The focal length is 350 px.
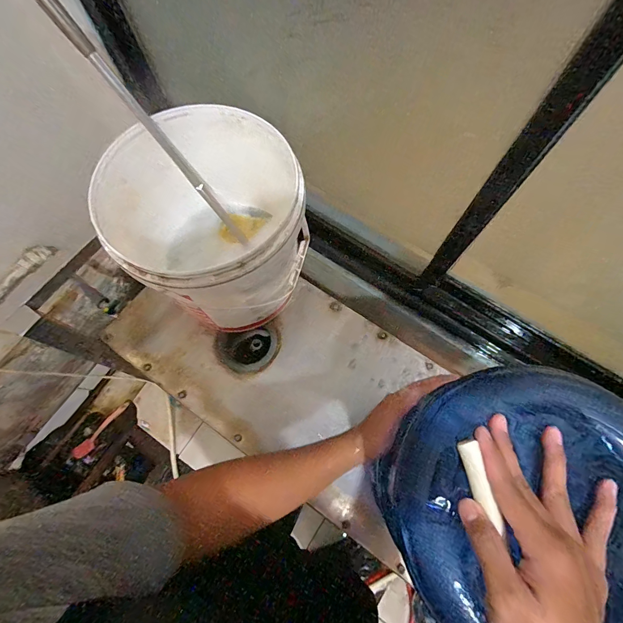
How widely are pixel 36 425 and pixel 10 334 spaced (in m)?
0.43

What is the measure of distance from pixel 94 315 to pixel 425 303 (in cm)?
104.9

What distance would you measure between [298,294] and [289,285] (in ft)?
0.39

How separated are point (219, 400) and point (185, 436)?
29.88 inches

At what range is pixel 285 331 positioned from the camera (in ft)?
2.42

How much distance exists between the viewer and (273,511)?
1.407 feet

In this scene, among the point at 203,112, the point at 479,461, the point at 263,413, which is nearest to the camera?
the point at 479,461

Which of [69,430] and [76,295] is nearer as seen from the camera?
[76,295]

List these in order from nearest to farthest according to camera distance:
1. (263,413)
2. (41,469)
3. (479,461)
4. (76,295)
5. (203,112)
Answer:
(479,461), (203,112), (263,413), (76,295), (41,469)

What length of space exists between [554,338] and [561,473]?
0.44 metres

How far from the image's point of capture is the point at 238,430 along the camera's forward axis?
2.220 ft

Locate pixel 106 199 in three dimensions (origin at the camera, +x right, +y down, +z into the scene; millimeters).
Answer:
(-330, -180, 558)

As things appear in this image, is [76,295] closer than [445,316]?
No

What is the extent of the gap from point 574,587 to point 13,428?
1.45 metres

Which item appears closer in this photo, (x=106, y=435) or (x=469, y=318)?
(x=469, y=318)

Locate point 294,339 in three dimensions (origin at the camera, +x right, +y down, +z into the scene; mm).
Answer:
(-37, 59, 737)

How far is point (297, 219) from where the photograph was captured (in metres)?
0.51

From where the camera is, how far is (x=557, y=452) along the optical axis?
28.6 cm

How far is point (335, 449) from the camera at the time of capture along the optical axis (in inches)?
18.30

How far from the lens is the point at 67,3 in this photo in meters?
0.59

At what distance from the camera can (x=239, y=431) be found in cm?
67.6

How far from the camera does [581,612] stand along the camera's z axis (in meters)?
0.22

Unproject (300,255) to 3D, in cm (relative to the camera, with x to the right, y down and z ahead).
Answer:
(-2.1, -10.5, 65.3)
